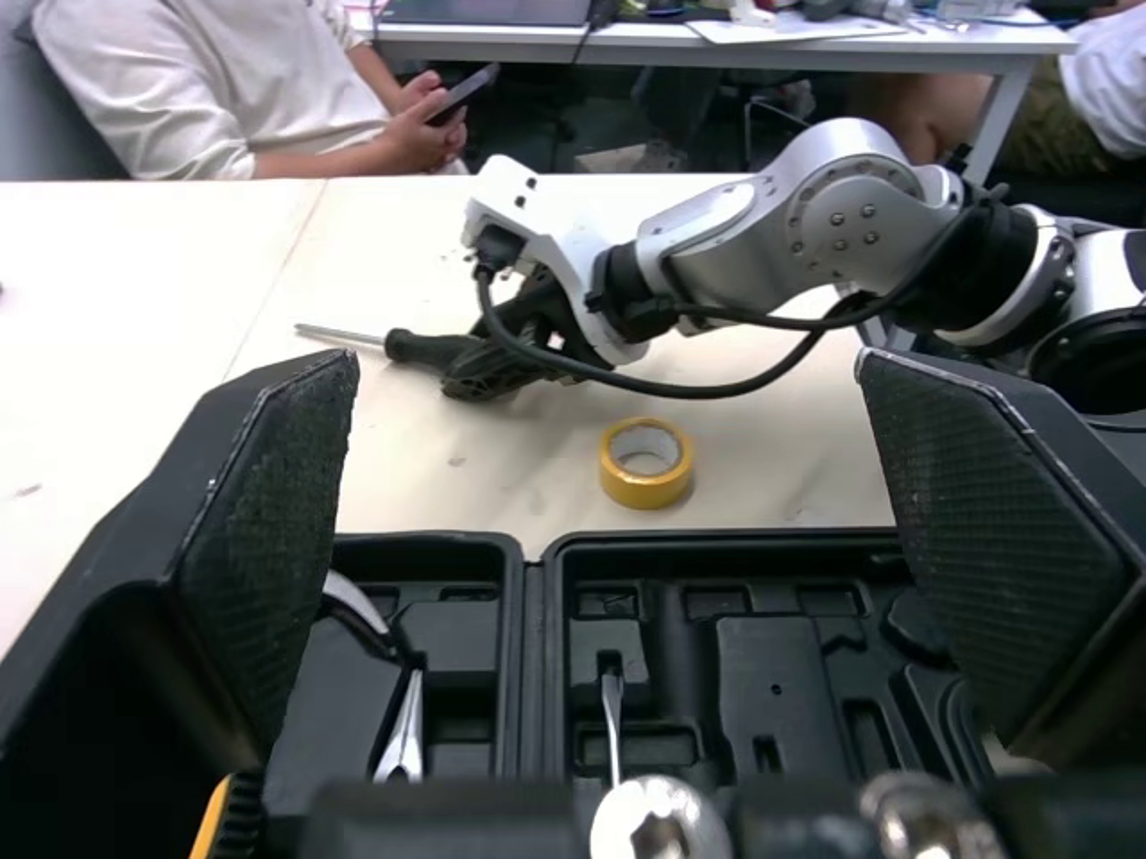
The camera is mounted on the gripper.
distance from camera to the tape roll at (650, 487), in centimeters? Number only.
34.6

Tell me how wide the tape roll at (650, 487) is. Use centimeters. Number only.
4.6

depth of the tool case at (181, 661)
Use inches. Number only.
2.3

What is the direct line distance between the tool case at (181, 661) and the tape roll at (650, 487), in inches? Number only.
11.6

